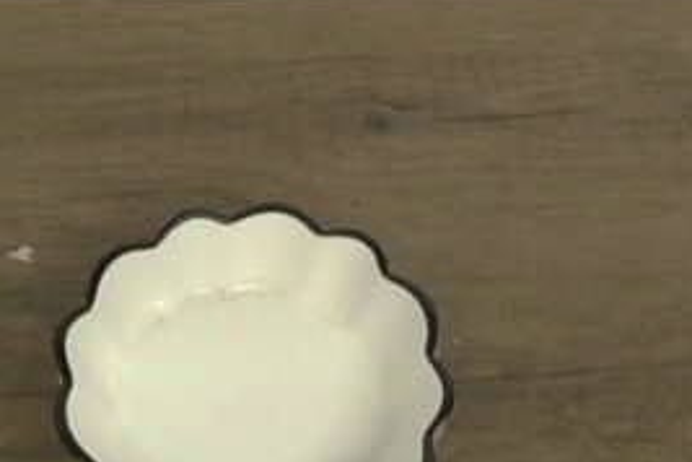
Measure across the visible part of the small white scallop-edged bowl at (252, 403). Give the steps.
Real size ≈ 13.6 cm
Edges: (59, 406), (440, 368)
Size in pixels = √((440 − 59)² + (406 − 368)²) = 383 px
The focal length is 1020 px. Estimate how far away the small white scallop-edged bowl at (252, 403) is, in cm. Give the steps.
Distance = focal length × real size / size in pixels = 1020 × 13.6 / 383 = 36.2 cm
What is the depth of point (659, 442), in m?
0.394
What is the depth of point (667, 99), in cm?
50.1
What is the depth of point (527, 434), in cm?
39.5
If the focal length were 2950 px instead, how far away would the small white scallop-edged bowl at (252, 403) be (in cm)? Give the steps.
Distance = focal length × real size / size in pixels = 2950 × 13.6 / 383 = 104.8 cm
